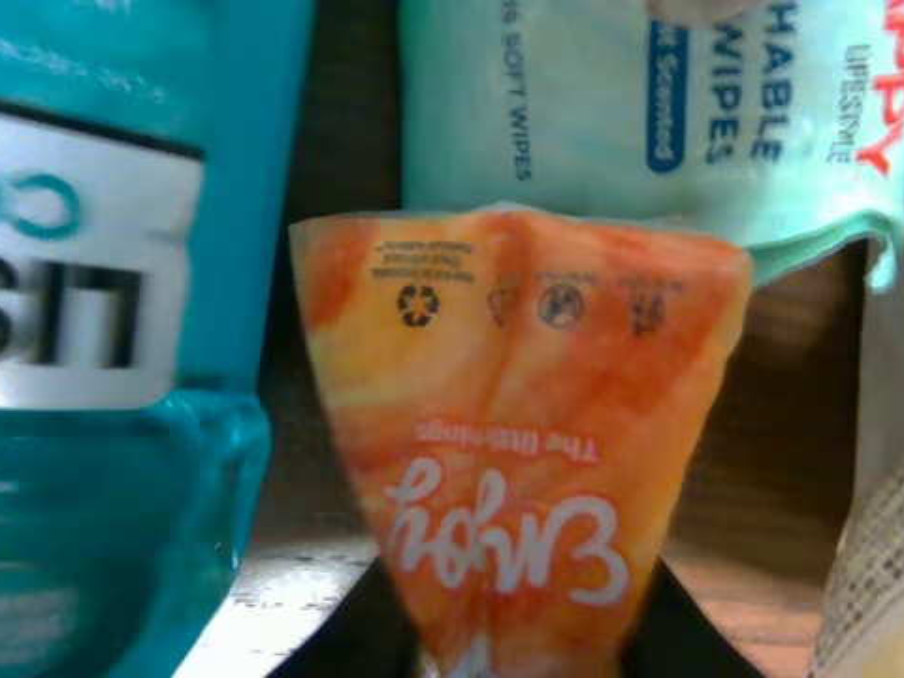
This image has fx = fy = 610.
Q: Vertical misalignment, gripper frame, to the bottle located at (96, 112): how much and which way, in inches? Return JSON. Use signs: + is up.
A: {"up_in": 2.6}
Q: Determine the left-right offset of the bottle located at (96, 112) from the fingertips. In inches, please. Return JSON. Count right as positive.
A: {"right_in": -1.3}
